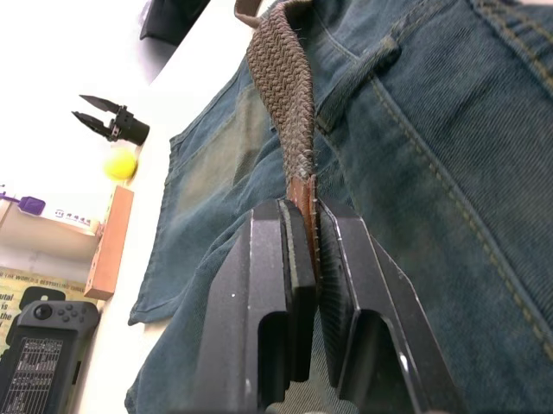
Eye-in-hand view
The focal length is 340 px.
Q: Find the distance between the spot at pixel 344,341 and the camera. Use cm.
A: About 6.3 cm from the camera.
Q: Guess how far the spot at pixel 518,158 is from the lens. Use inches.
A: I'd estimate 4.3 in.
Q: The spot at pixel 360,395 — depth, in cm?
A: Somewhere near 6.5 cm.
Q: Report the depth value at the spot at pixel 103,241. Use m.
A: Looks like 0.533 m.
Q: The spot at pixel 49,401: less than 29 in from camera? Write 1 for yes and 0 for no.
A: 1
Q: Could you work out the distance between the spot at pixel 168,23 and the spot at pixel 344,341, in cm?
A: My estimate is 101.6 cm.
